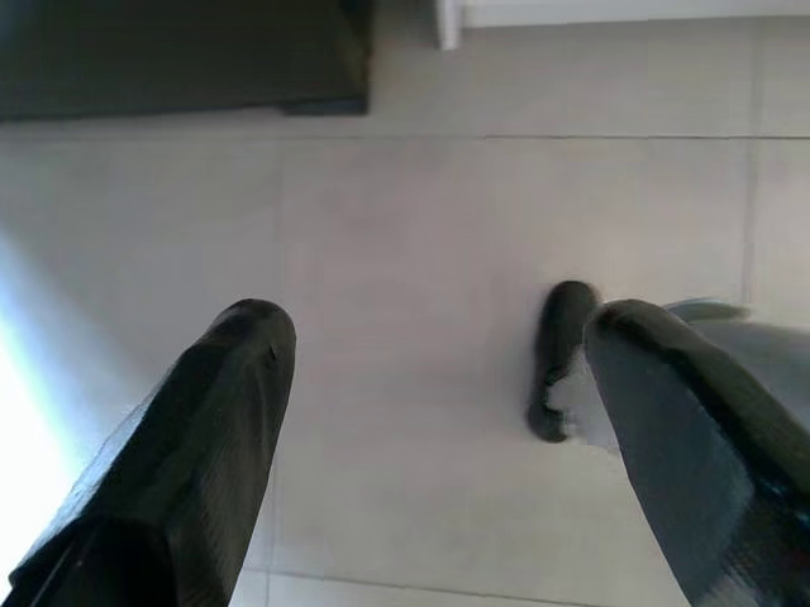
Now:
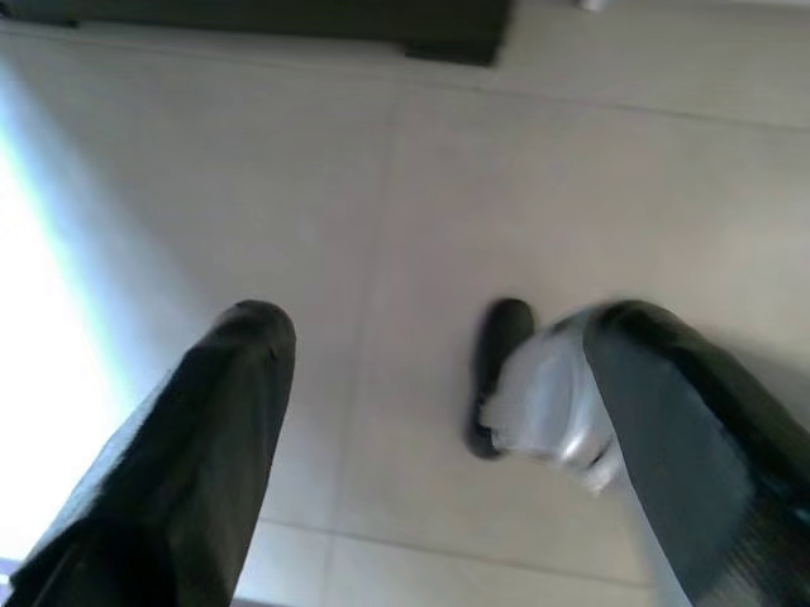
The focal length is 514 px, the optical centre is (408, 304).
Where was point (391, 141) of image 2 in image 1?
[280, 195]
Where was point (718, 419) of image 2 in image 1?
on the gripper
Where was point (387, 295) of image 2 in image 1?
hidden
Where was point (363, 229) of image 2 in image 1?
[261, 284]
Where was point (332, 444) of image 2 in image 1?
hidden
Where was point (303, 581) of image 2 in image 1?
out of view
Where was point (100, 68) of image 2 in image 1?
[21, 147]
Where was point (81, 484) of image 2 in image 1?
on the gripper
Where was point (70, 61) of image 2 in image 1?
out of view
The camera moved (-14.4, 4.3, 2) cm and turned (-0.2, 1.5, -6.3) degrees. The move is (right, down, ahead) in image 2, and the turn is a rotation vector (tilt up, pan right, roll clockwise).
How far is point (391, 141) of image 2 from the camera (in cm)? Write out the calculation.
In image 1: (280, 195)
Lens distortion: small
With the camera's turn undone = (280, 195) rotated by (0.2, -1.5, 6.3) degrees = (279, 178)
Disparity in x = 279 - 391 = -112 px
Pixels from centre = 279 - 408 = -129 px
Depth = (focal length * move right - pixels from centre * move ahead) / disparity = (514 * (-14.4) - (-129) * 2) / (-112) = (-7401.6 - (-258)) / (-112) = -7143.6 / (-112) = 63.8 cm
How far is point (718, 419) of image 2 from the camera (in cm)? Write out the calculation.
In image 1: it moves with the camera, so can't triangulate
Depth by eye ~ 6.4 cm
